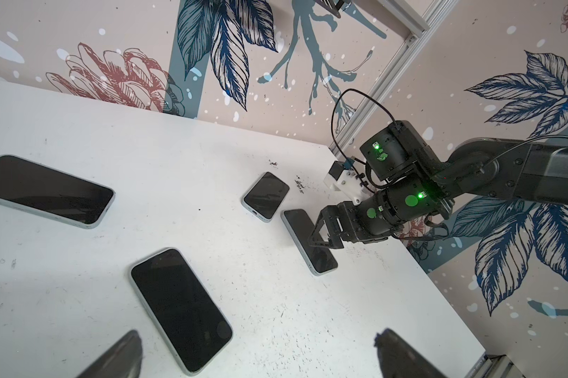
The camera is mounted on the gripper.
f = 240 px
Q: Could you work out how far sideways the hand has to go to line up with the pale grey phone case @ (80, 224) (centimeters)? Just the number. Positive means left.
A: +24.0
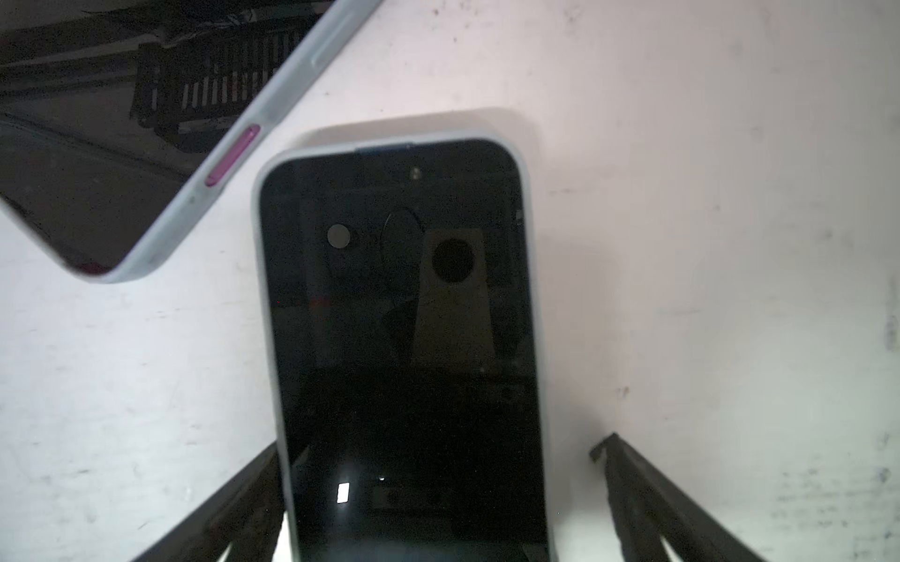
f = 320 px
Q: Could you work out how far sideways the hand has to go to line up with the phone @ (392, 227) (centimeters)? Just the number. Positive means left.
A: +1.5
